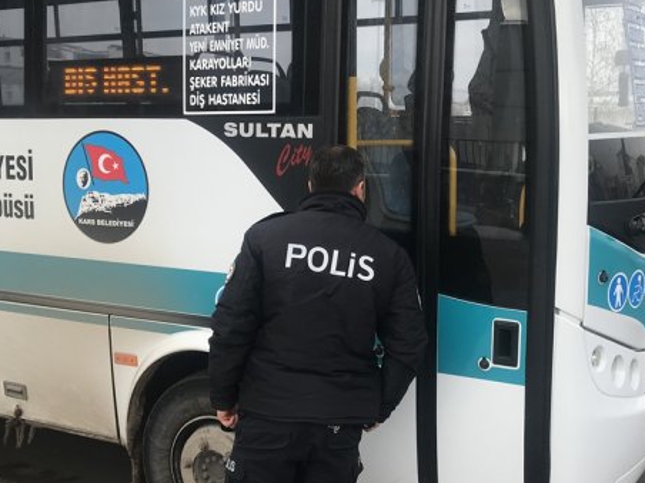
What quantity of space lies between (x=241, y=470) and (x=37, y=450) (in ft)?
9.59

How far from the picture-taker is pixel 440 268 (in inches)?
135

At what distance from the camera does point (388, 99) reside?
11.5 feet

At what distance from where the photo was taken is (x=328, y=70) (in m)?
3.61

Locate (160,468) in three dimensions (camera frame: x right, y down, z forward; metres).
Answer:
(-0.74, 1.04, 4.20)

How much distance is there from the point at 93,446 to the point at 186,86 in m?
2.76

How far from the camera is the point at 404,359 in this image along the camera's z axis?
3.09 meters

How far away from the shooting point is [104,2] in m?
4.20

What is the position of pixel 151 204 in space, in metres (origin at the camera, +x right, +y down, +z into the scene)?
(-0.75, -0.16, 4.06)

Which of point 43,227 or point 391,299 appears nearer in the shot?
point 391,299

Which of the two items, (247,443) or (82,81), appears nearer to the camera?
(247,443)

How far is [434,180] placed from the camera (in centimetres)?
340

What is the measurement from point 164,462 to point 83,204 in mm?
1249

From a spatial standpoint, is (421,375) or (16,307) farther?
(16,307)

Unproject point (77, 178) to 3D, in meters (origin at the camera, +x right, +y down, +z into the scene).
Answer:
(-1.13, -0.29, 4.29)

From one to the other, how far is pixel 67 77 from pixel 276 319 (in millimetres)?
1922

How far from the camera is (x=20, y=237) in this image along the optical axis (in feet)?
14.8

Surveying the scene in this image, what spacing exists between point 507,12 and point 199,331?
184 cm

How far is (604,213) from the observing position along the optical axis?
3285 mm

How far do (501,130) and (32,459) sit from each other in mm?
3629

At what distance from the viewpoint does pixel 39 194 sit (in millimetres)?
4415
